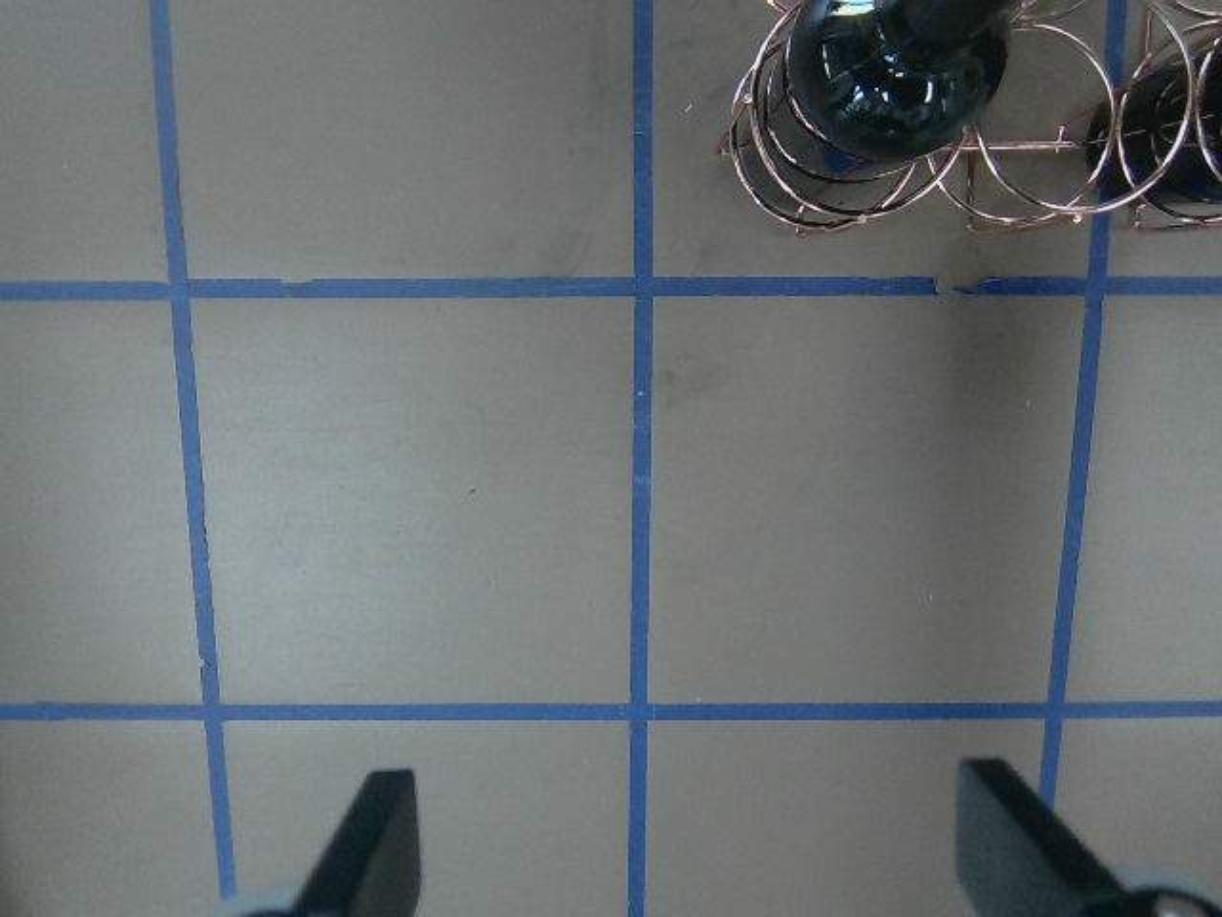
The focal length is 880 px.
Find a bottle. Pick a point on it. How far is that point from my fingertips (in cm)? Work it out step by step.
Where the fingertips would meet: pixel (682, 784), depth: about 16.0 cm
Bottle: pixel (888, 75), depth: about 27.6 cm
Ahead = object depth - fingertip depth = 27.6 - 16.0 = 11.6 cm
Right of the fingertips: about 7.3 cm
Down from the fingertips: about -17.8 cm
Total distance = sqrt(ahead^2 + right^2 + down^2) = sqrt(11.6^2 + 7.3^2 + (-17.8)^2) = 22.5 cm
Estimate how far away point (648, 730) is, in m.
0.509
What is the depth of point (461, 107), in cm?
44.7
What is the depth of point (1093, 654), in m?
0.500
